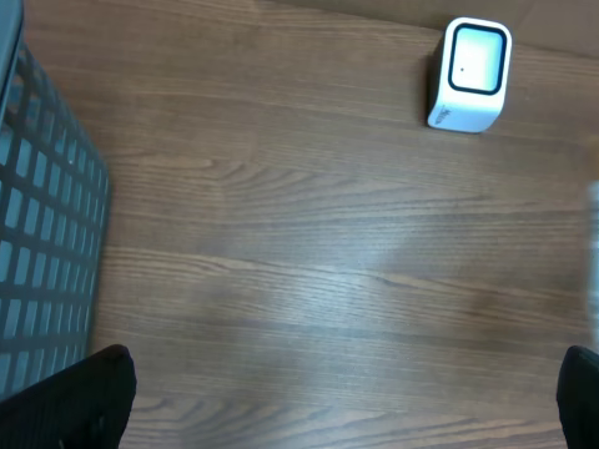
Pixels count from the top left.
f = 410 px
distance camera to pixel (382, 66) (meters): 0.572
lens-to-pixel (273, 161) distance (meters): 0.533
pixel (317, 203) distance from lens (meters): 0.522
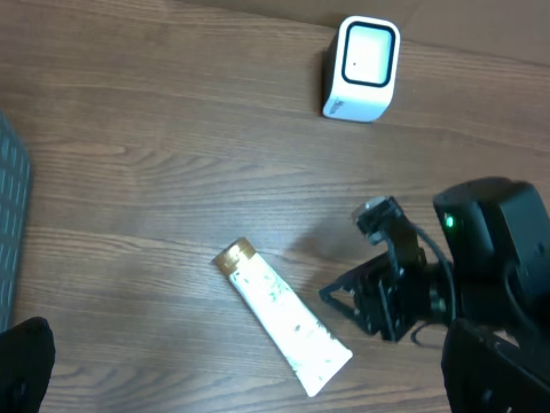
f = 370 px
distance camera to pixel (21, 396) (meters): 0.080
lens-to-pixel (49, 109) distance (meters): 0.489
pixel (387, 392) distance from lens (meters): 0.504
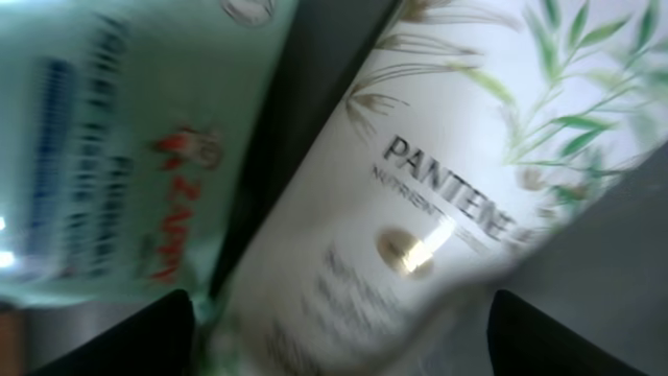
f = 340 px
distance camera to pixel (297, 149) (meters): 0.105
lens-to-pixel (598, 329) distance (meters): 0.100
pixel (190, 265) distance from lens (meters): 0.094
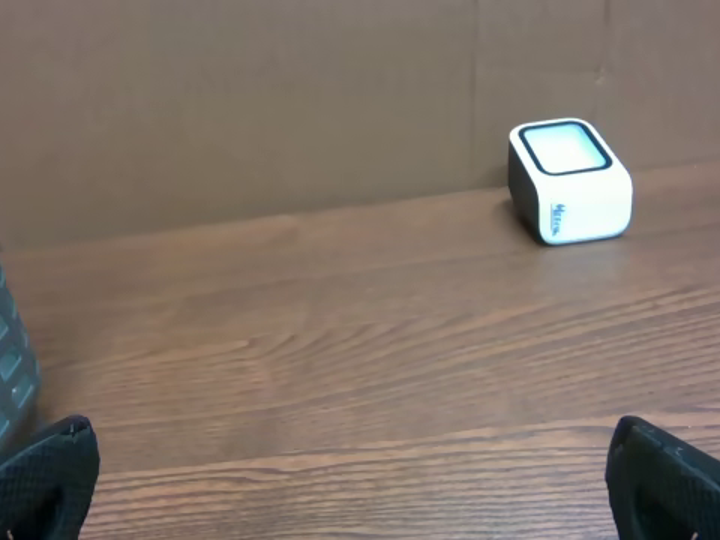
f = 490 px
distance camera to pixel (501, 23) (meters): 0.536
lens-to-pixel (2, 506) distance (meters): 0.069
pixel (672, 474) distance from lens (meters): 0.073
